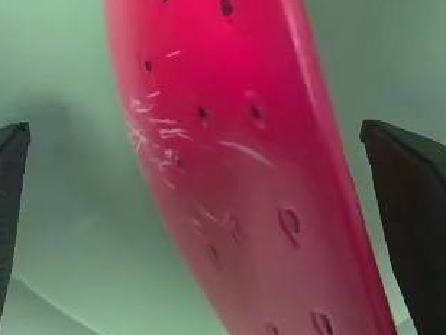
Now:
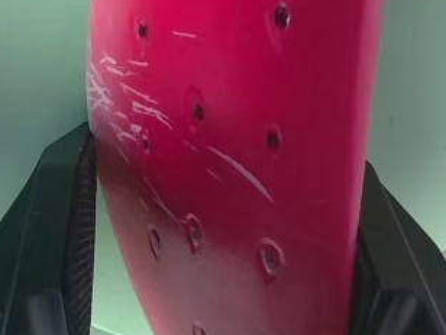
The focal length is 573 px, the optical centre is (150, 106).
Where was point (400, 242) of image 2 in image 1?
on the gripper
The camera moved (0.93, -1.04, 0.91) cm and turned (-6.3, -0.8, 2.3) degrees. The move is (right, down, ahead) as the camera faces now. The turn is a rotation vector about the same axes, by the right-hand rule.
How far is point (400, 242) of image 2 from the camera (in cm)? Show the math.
In image 1: it moves with the camera, so can't triangulate
Depth by eye ≈ 8.8 cm
